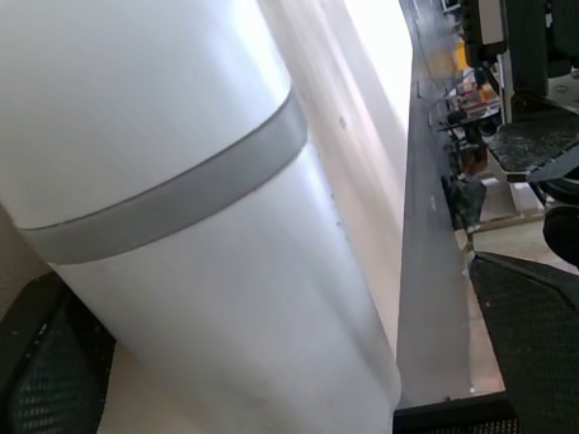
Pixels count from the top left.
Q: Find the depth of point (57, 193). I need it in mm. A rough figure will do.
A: 63
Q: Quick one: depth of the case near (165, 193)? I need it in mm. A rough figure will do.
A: 64
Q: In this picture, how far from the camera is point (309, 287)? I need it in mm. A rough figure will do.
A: 79
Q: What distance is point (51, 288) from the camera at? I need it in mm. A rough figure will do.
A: 71
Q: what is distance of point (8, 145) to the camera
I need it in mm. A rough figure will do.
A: 62
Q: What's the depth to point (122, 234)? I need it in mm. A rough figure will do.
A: 65
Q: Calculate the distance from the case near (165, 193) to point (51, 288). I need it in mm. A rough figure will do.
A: 25
